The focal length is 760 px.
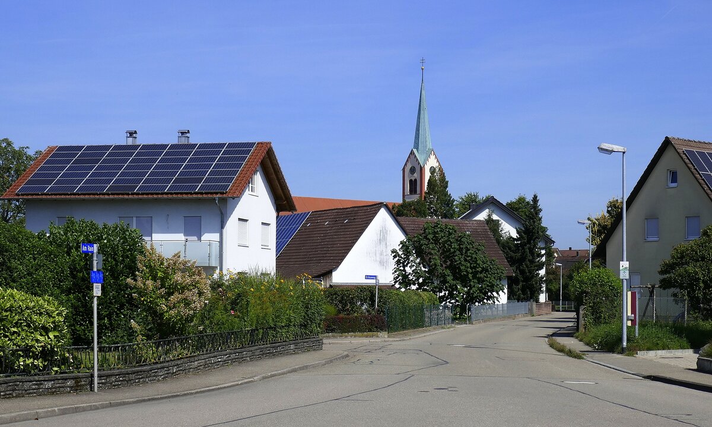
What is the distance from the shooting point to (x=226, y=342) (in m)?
20.5

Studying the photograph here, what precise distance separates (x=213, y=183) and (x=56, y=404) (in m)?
22.1

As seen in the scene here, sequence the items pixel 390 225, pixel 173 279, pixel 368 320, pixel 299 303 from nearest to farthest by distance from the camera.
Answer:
pixel 173 279
pixel 299 303
pixel 368 320
pixel 390 225

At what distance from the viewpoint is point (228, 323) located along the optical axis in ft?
69.5

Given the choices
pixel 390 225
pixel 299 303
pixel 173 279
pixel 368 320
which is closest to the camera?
pixel 173 279

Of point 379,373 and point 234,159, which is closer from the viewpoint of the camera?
point 379,373

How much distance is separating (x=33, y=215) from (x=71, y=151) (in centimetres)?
446

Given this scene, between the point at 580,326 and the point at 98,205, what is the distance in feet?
75.2

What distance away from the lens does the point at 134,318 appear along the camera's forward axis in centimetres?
1830

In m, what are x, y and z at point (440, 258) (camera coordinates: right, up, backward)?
(5.24, -2.76, -47.28)

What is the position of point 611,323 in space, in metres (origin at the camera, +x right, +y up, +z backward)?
(10.41, -4.47, -31.08)

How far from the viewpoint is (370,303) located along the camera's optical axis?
3691 centimetres

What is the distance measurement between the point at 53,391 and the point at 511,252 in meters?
61.4

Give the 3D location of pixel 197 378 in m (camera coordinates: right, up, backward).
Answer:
(-3.67, -3.81, -17.67)

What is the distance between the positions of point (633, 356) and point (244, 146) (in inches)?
832

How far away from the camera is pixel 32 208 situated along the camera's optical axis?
3622 cm

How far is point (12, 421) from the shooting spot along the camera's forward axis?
11680 mm

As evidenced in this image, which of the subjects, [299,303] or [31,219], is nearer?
[299,303]

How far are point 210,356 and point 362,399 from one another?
6.65m

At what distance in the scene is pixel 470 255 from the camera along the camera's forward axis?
46.8 meters

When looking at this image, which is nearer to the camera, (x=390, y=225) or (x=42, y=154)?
(x=42, y=154)

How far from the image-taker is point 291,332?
2458 centimetres

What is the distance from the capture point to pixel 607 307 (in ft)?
107
